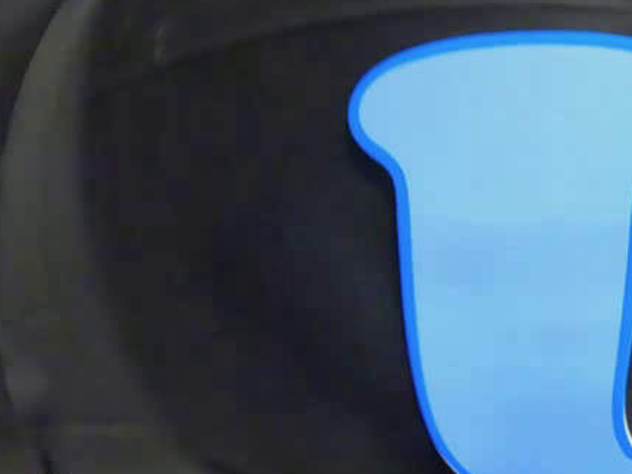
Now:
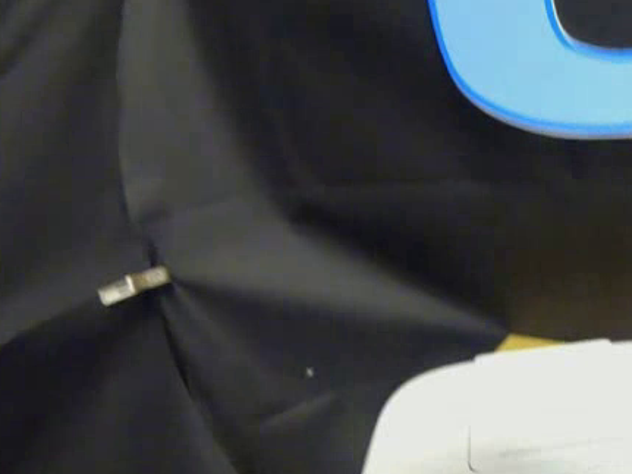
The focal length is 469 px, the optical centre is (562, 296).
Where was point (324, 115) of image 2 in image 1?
[243, 391]
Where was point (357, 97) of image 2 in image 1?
[287, 394]
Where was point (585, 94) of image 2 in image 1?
out of view
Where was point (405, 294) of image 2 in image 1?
out of view
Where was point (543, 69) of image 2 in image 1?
out of view
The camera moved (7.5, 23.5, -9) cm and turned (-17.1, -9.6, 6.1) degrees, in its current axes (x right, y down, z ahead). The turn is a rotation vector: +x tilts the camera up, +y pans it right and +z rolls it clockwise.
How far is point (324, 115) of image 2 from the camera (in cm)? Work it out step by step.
Match in image 1: (243, 391)
Lens distortion: too large to triangulate
Estimated depth ~ 43.3 cm
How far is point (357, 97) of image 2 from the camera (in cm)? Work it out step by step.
Match in image 1: (287, 394)
Lens distortion: too large to triangulate
Estimated depth ~ 40.8 cm
